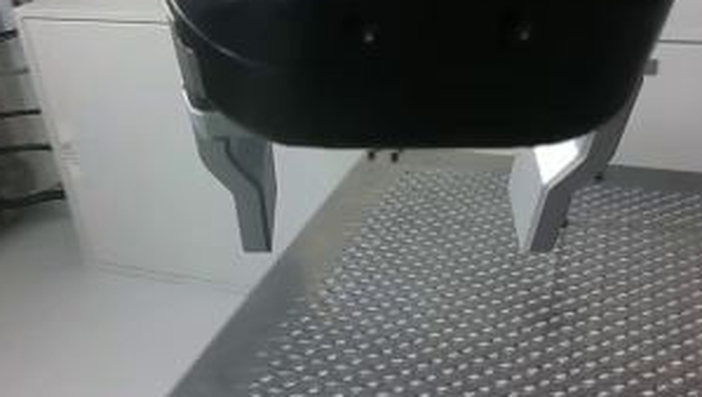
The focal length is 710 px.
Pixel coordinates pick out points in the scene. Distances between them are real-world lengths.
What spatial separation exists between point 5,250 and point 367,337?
6.229ft

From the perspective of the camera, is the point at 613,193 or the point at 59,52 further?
the point at 59,52

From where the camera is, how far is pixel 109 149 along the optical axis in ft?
5.790

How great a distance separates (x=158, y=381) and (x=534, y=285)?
118.5cm

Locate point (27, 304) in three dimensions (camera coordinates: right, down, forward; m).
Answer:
(-0.866, 0.283, 1.898)

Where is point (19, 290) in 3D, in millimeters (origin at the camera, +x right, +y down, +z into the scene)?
(-914, 253, 1961)

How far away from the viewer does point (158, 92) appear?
1631 mm

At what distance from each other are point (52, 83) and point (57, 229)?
669 mm

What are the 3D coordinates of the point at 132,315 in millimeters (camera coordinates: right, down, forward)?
(-560, 301, 1820)

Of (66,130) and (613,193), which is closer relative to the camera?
(613,193)

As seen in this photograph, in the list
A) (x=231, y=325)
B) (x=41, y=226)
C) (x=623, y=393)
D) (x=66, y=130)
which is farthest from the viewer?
(x=41, y=226)

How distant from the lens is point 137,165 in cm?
175.9

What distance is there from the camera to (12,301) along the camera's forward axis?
1.909 metres

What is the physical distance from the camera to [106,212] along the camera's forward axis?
187.6 cm

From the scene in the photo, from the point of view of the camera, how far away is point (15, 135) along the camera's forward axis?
2.131m

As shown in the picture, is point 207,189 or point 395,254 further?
point 207,189

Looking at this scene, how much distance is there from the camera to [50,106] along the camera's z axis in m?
1.768

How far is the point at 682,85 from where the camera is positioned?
1211 millimetres

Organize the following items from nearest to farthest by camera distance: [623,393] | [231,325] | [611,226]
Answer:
[623,393] < [231,325] < [611,226]

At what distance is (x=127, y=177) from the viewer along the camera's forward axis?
179.0 cm

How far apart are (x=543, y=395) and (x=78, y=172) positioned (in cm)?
158.6

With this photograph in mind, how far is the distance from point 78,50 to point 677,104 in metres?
1.272

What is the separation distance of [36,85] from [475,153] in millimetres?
1281
